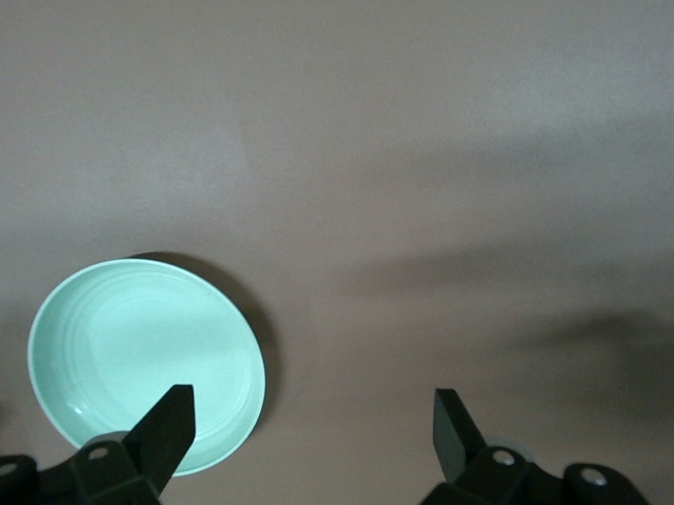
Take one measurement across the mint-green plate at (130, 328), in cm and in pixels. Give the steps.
True size: about 19.7 cm
Edge pixels: (32, 329), (264, 396)
Size in the image = sqrt((264 - 32)^2 + (396 - 329)^2) = 241 px
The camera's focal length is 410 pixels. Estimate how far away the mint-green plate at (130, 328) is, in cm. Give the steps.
Depth = focal length * true size / size in the image = 410 * 19.7 / 241 = 33.5 cm
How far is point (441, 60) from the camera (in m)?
0.30
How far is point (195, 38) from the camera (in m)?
0.30
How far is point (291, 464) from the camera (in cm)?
38.0
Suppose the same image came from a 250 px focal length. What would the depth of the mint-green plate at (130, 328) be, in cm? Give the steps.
Depth = focal length * true size / size in the image = 250 * 19.7 / 241 = 20.4 cm
